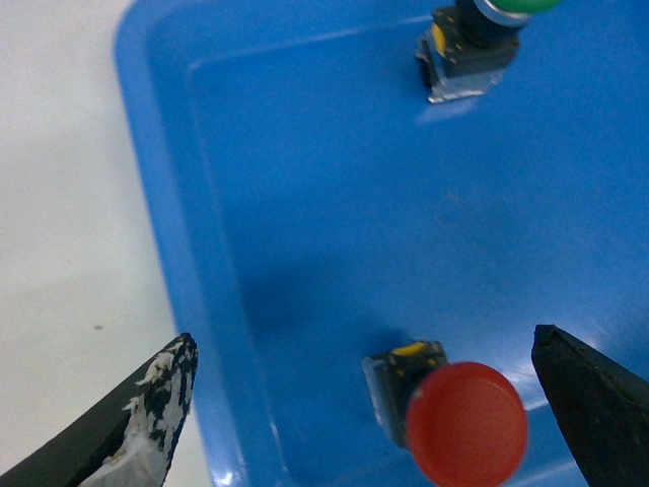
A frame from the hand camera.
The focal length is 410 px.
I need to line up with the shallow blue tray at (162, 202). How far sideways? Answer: Left: 7.7 cm
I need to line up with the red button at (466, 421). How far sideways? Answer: Right: 2.9 cm
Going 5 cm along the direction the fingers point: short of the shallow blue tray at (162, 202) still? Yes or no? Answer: Yes
